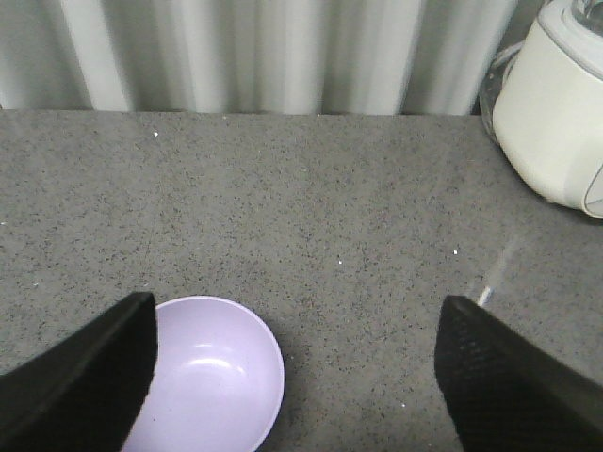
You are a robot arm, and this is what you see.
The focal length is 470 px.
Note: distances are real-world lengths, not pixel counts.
The distance of the spot at column 385, row 153 from the spot at column 543, row 298 is about 9.8 inches.
The distance of the spot at column 268, row 363 from the spot at column 149, row 104 is about 17.4 inches.
The distance of the spot at column 288, row 229 from the spot at column 257, row 334 is about 6.4 inches.
The depth of the spot at column 288, row 229 is 20.1 inches.
Seen from the camera, of the spot at column 257, row 334 and the spot at column 149, row 104 the further one is the spot at column 149, row 104.
In camera coordinates, the spot at column 252, row 280 has a depth of 18.2 inches.
From where the picture was taken, the spot at column 268, row 363 is about 14.0 inches away.
